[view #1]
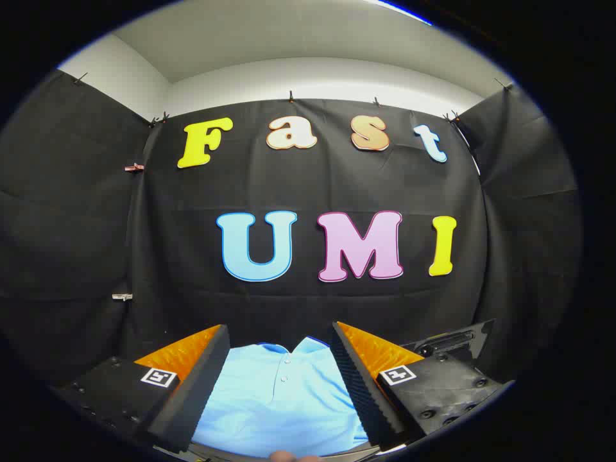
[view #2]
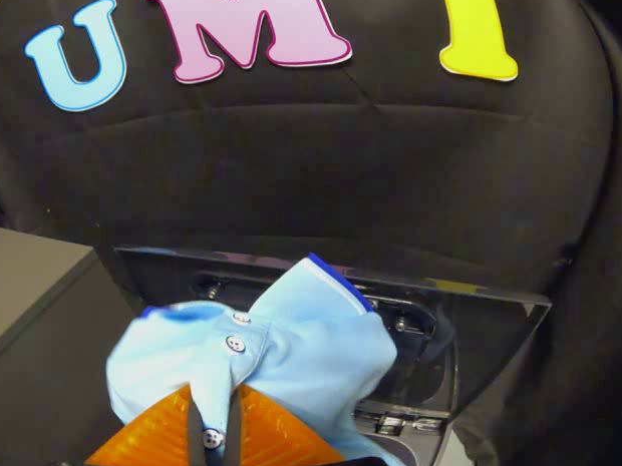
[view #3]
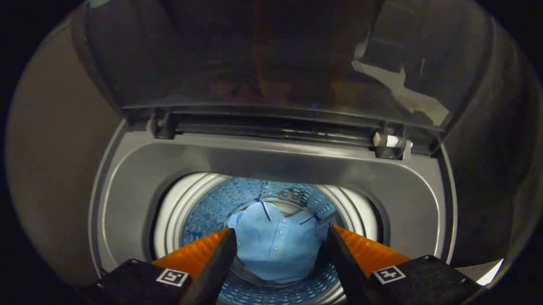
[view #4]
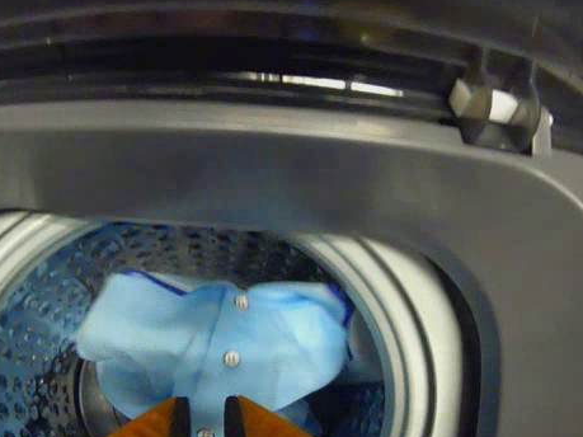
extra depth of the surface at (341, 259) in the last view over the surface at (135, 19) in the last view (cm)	7.7
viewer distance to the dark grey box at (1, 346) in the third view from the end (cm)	17.1
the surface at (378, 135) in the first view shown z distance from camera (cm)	90.2
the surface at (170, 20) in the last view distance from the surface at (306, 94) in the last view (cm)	5.2
